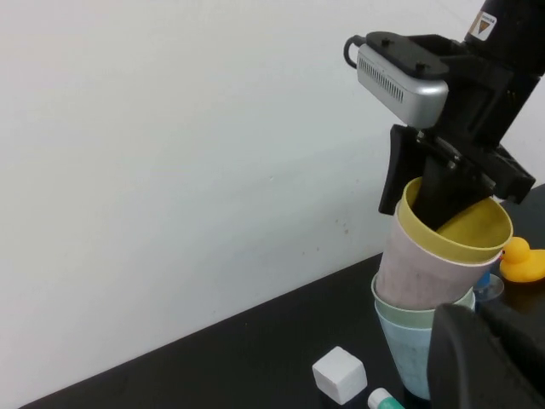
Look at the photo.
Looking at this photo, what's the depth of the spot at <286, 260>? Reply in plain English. 0.659 metres.
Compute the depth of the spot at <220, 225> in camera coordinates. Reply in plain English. Roughly 0.611 metres from the viewpoint.
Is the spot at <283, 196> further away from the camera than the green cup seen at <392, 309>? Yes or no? yes
